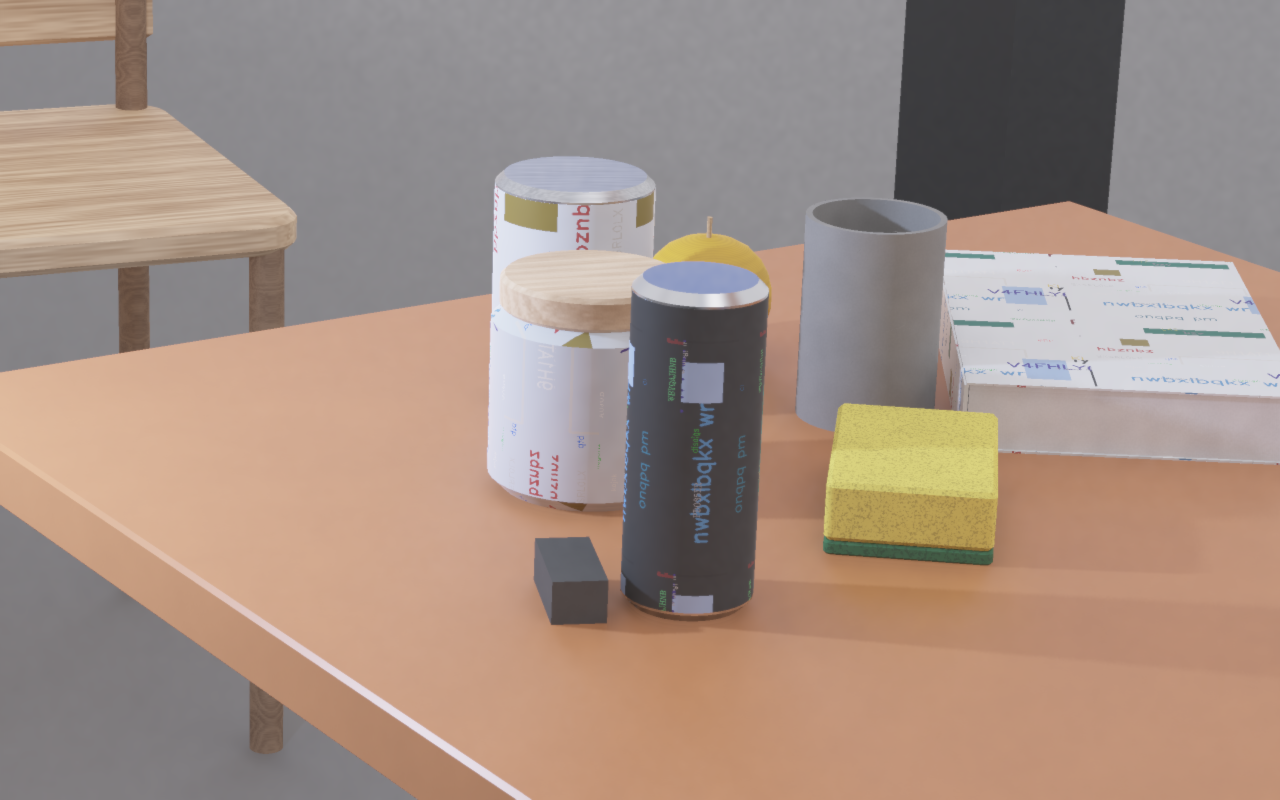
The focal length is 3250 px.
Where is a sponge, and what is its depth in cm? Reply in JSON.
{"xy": [912, 485], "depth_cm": 134.1}
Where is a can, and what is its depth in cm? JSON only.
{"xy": [693, 439], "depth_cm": 124.7}
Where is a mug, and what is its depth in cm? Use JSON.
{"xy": [869, 306], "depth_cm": 147.8}
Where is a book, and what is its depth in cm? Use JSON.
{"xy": [1111, 356], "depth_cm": 151.8}
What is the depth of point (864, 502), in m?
1.34
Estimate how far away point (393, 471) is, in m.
1.43
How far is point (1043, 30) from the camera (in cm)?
287.3
